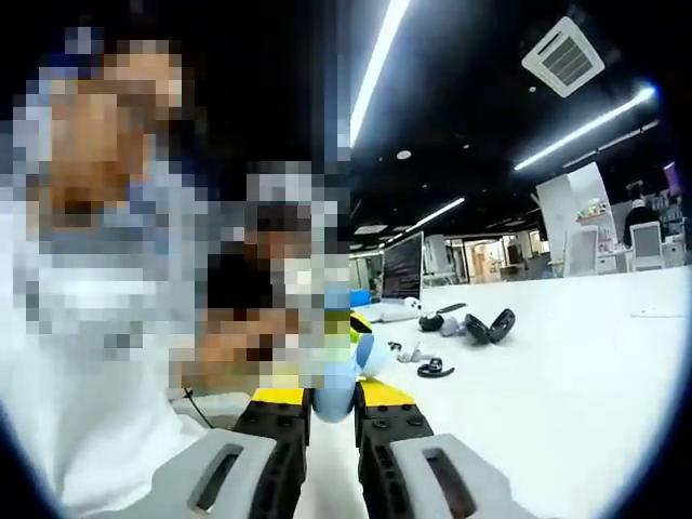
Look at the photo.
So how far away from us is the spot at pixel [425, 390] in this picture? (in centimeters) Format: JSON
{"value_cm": 21.4}
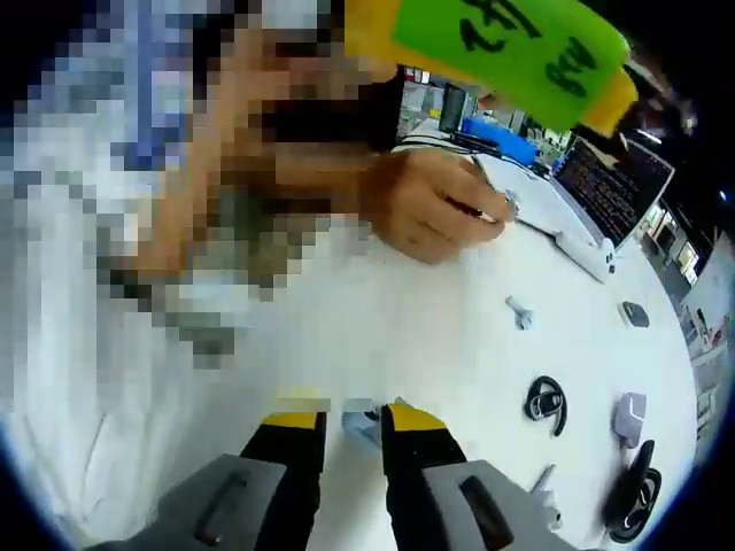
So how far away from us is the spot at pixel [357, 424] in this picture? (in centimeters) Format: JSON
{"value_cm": 12.2}
